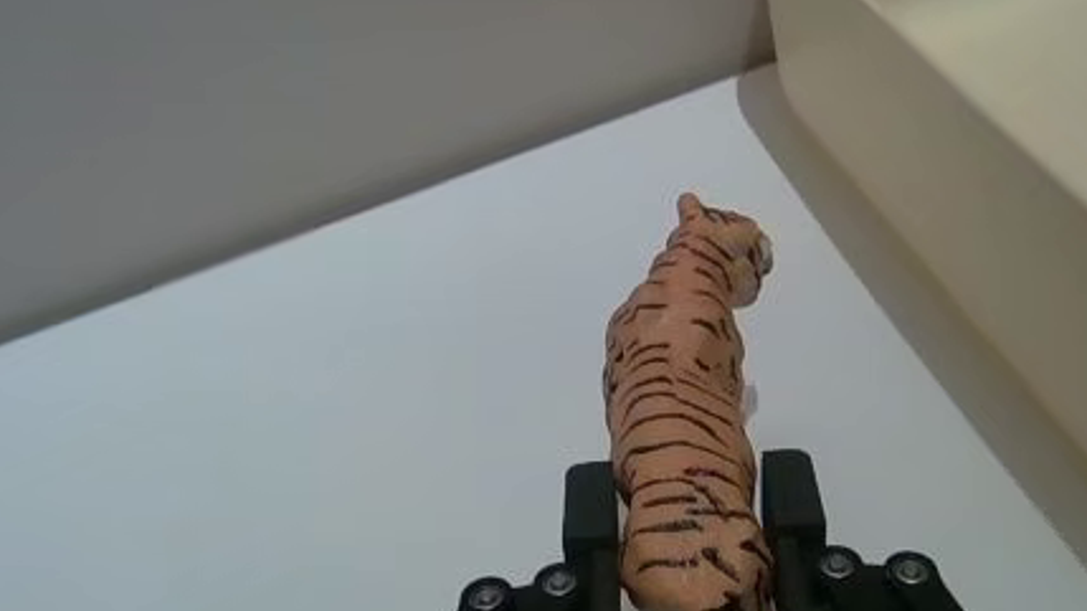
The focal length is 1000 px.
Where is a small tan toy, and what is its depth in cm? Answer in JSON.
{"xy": [698, 569], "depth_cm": 15.2}
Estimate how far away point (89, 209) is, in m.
0.282
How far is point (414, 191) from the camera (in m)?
0.321
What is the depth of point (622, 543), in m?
0.160
